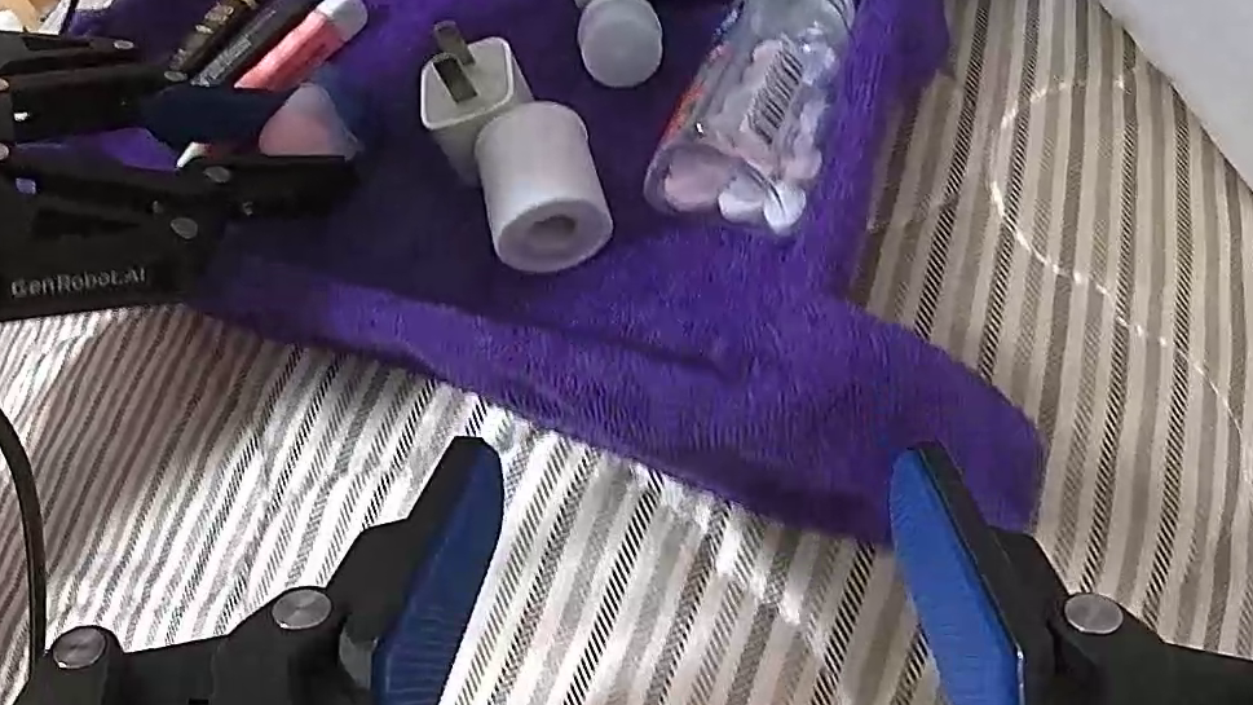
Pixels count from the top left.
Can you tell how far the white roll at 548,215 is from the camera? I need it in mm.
~181 mm
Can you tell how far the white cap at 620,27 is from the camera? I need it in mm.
~210 mm
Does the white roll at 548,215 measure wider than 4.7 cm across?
No
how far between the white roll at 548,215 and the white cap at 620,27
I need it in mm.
~61 mm
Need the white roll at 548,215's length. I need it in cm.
~4.2 cm
